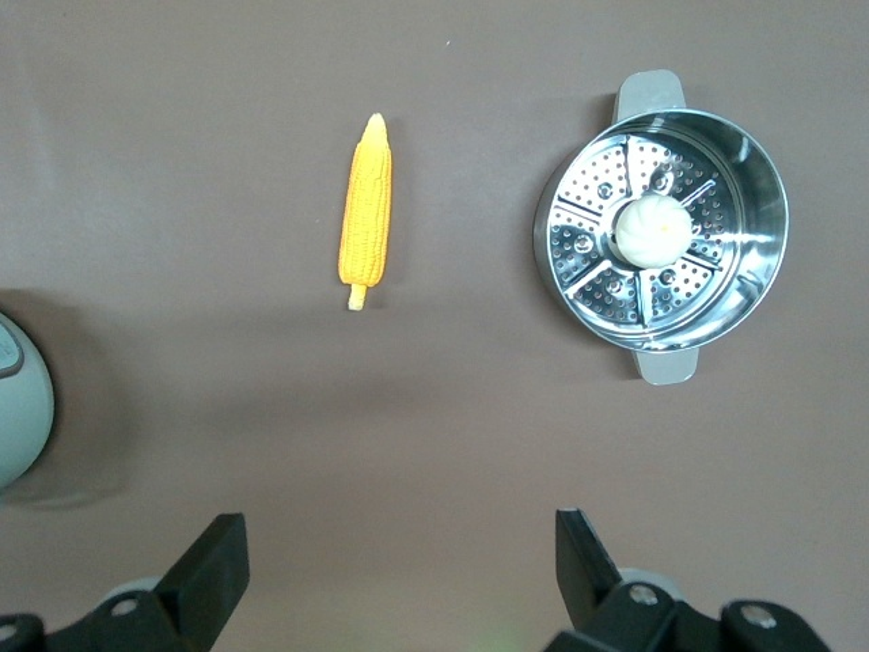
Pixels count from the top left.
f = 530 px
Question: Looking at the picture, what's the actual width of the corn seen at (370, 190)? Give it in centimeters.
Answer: Approx. 4.6 cm.

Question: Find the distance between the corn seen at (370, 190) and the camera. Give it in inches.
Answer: Approx. 21.6 in.

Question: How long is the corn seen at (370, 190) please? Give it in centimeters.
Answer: Approx. 20.9 cm.

